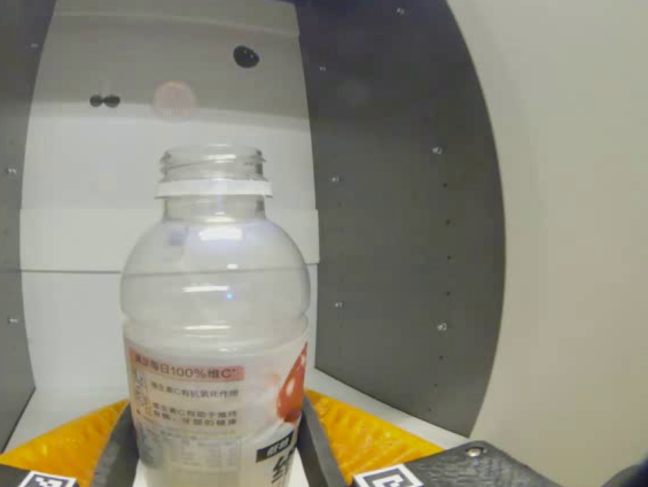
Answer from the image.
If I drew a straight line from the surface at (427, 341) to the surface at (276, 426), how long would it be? 24.4 cm
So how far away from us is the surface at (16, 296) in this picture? 26.9 cm
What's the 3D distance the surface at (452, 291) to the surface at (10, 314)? 39.7 cm
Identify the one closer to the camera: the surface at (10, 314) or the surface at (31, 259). The surface at (10, 314)
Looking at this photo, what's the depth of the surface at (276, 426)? 10.1 cm
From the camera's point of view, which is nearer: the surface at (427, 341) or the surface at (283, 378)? The surface at (283, 378)
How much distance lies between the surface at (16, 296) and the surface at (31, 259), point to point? 5.1 cm
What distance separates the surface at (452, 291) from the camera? 29.4 cm
